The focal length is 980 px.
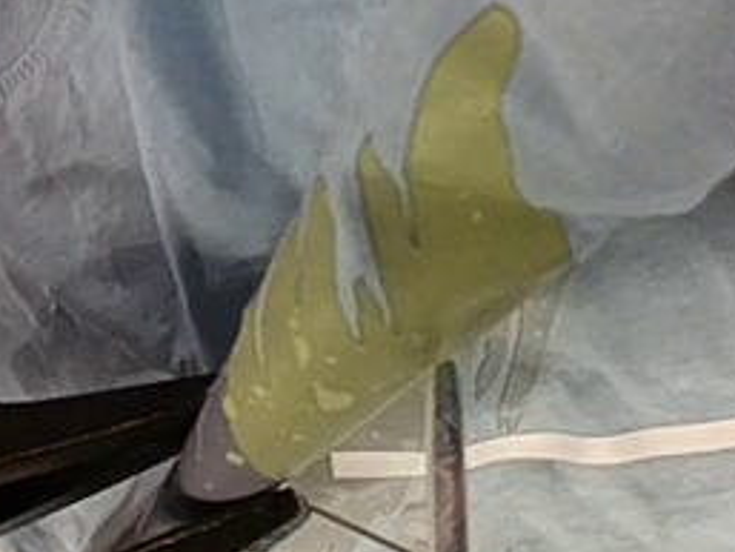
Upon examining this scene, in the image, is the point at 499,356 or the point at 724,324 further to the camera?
the point at 499,356

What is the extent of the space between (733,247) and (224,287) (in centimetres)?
8.2

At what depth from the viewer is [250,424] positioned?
12.5 centimetres

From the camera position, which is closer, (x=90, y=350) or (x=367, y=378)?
(x=367, y=378)

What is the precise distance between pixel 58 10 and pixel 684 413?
138mm

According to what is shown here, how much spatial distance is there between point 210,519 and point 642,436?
6.7 cm

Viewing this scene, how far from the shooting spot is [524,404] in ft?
0.519

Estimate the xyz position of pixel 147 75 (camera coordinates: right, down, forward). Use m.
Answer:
(-0.035, -0.031, 0.151)

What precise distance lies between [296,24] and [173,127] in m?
0.025

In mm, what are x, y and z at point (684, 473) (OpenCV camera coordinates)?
(49, 32, 147)

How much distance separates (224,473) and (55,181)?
0.089m

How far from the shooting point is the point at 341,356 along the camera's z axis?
0.345 ft

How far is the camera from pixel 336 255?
99 mm

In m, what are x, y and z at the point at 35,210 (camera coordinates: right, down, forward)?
(-0.071, -0.013, 0.202)

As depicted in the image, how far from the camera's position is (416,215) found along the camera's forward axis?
0.089m

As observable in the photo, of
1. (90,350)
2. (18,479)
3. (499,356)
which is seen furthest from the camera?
(90,350)

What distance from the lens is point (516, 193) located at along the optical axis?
0.084m

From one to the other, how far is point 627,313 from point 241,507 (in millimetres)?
65

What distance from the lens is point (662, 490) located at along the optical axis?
0.150 meters

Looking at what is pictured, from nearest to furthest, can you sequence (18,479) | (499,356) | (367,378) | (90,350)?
(367,378), (18,479), (499,356), (90,350)

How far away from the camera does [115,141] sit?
187mm

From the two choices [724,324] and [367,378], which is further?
[724,324]

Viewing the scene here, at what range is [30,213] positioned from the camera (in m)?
0.203
